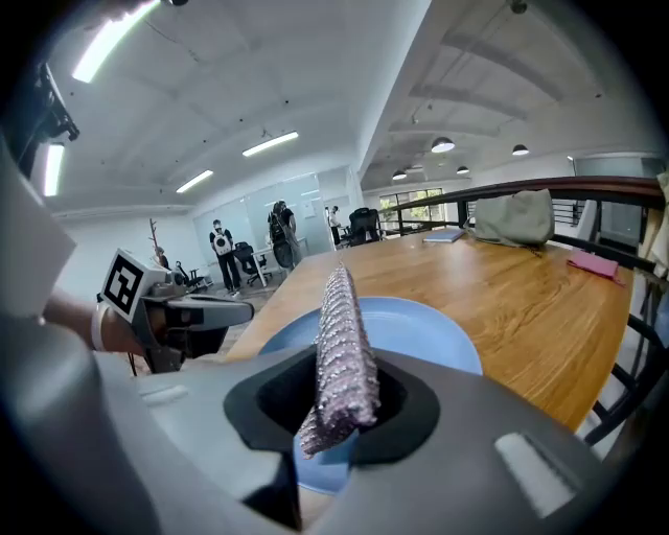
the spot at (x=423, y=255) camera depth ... 0.50 m.
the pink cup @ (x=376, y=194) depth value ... Can't see any pink cup.
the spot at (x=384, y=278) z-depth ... 0.40 m.
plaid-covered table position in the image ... Plaid-covered table not found.
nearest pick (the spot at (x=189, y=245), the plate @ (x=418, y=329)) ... The plate @ (x=418, y=329).
